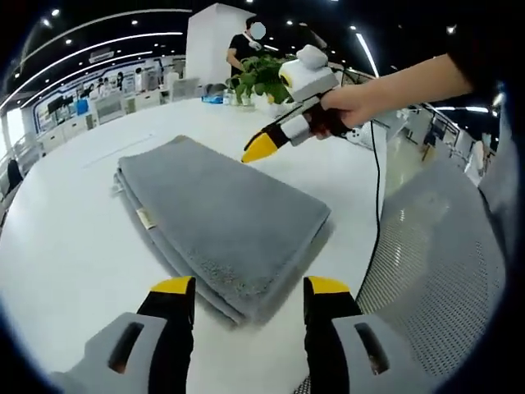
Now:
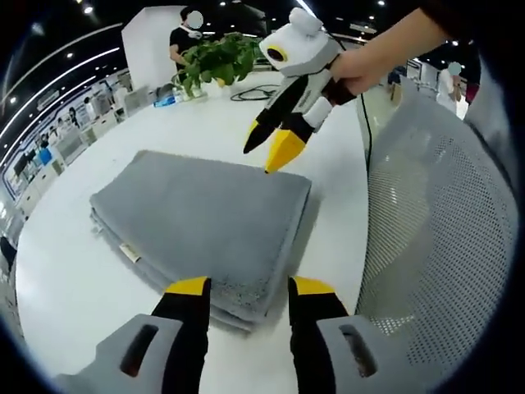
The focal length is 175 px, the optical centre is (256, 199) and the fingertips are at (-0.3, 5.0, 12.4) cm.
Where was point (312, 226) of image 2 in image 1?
[319, 250]
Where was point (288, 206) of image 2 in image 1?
[305, 224]
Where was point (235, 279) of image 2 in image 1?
[240, 271]
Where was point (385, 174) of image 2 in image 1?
[396, 227]
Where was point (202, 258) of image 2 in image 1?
[214, 244]
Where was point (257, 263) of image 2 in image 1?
[263, 264]
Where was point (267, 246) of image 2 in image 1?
[276, 252]
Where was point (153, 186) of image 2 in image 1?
[186, 169]
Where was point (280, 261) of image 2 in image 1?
[286, 268]
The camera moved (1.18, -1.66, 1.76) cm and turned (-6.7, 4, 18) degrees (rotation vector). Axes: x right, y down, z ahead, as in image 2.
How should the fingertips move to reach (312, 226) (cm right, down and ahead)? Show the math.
In image 1: (319, 250)
Lens distortion: too large to triangulate
Depth by eye ≈ 18.7 cm
Right of the camera ≈ 6.2 cm
Down from the camera ≈ 2.9 cm
Offset = (right, down, depth) - fingertips = (6.2, 2.9, 18.7) - (-0.3, 5.0, 12.4) = (6.5, -2.1, 6.3) cm
Between the fingers? no
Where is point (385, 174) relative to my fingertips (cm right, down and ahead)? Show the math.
In image 1: (396, 227)
Lens distortion: too large to triangulate
Depth by eye ≈ 20.6 cm
Right of the camera ≈ 19.4 cm
Down from the camera ≈ -3.8 cm
Offset = (right, down, depth) - fingertips = (19.4, -3.8, 20.6) - (-0.3, 5.0, 12.4) = (19.7, -8.8, 8.2) cm
Between the fingers? no
